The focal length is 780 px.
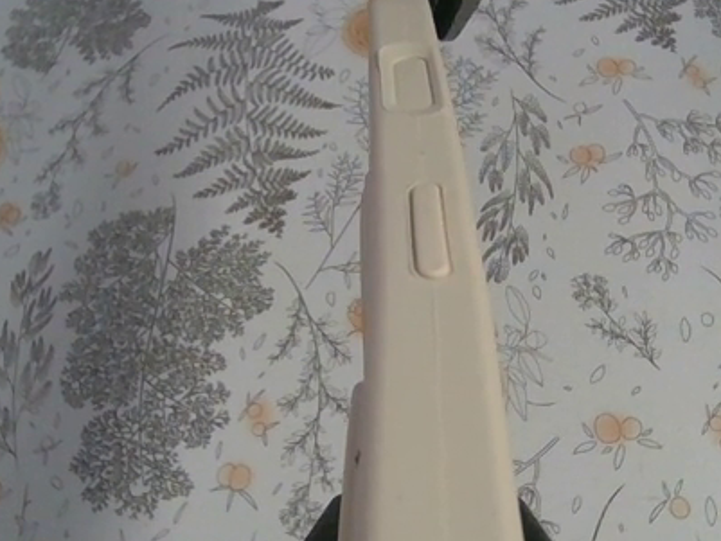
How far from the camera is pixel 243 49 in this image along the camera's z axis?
448mm

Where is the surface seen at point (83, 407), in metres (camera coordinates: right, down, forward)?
(-0.128, 0.064, 0.373)

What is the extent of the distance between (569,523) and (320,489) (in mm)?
106

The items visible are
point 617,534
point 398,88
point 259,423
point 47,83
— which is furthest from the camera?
point 47,83

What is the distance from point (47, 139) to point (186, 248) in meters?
0.114

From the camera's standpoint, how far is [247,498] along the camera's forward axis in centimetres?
34.3

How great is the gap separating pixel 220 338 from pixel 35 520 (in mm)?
112

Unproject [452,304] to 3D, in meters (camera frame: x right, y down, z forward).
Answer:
(0.010, 0.004, 0.082)

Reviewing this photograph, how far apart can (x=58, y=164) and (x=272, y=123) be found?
11.9cm

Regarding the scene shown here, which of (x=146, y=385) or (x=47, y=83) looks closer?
(x=146, y=385)

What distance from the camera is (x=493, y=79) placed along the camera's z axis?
0.414m

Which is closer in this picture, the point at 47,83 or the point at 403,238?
the point at 403,238

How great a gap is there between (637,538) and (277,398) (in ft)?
0.544

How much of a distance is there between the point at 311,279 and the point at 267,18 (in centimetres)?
17.1

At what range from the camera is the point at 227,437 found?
35.6 centimetres

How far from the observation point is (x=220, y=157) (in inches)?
16.52

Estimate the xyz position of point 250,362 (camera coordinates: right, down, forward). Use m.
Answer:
(-0.050, 0.043, 0.369)

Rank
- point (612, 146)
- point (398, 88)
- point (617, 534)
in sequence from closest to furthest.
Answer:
point (398, 88) → point (617, 534) → point (612, 146)

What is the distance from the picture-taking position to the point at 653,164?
37.9cm

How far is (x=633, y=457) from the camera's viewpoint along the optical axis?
323 millimetres

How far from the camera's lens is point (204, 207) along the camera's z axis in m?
0.408

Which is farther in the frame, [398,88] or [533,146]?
[533,146]

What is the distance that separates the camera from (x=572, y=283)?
360mm
